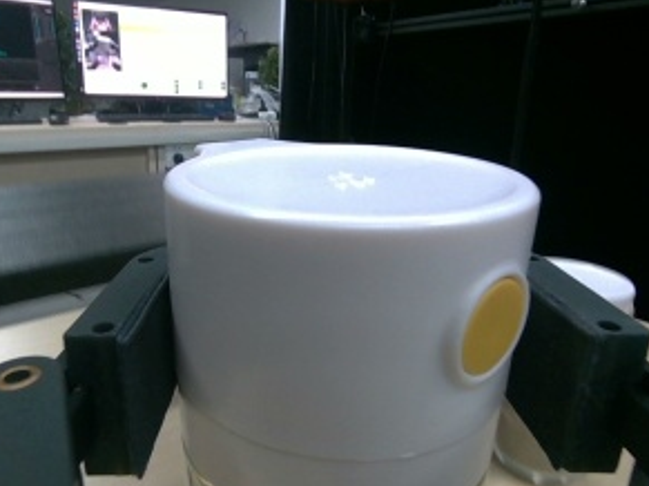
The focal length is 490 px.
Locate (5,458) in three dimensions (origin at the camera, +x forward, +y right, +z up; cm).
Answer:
(4.7, -3.2, -2.2)

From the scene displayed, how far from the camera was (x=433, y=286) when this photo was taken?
5.3 centimetres

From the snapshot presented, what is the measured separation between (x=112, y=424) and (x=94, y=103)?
1851mm

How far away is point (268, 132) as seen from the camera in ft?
6.143

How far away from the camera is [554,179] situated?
99.0cm

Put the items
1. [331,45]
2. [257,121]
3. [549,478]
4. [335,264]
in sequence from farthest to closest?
1. [257,121]
2. [331,45]
3. [549,478]
4. [335,264]

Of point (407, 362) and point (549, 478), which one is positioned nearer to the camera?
point (407, 362)

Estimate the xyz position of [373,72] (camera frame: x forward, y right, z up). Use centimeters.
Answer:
(137.3, 13.7, 48.0)

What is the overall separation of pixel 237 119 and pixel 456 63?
1.030m

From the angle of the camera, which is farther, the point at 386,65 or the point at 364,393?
the point at 386,65

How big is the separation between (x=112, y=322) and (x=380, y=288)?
38 millimetres

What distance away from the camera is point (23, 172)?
1289 mm

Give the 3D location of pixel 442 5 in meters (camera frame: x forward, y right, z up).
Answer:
(1.212, 0.291, 0.588)

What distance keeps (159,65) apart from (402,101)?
0.974 m

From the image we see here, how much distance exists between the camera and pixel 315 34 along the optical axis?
54.57 inches

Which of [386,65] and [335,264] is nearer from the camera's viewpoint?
[335,264]

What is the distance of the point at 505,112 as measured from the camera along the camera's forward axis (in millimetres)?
1140

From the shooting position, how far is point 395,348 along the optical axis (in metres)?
0.054

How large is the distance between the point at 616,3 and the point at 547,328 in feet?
3.401

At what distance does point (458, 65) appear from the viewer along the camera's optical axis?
47.48 inches

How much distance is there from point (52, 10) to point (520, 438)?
5.931 feet

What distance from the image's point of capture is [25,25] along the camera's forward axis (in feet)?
4.855

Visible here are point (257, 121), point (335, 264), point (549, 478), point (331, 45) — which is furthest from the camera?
point (257, 121)
